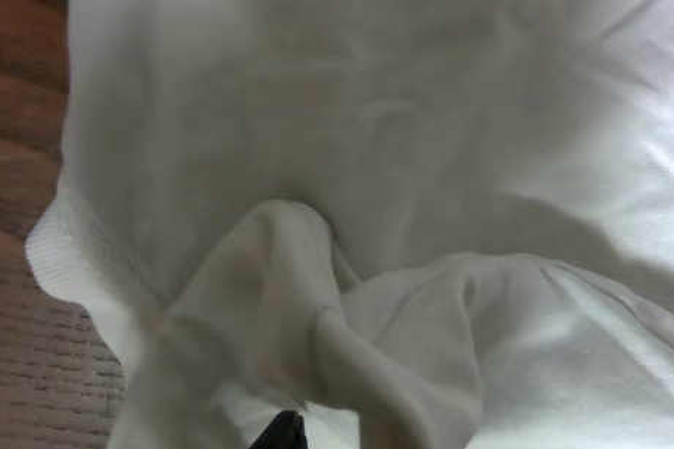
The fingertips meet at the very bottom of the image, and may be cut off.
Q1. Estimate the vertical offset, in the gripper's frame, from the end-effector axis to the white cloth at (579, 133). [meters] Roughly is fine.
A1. Move 0.05 meters up.

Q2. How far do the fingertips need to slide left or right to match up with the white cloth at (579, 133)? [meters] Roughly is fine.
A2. Something like 0.05 meters right.

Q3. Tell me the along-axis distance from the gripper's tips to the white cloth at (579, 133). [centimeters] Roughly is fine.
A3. 4 centimeters.

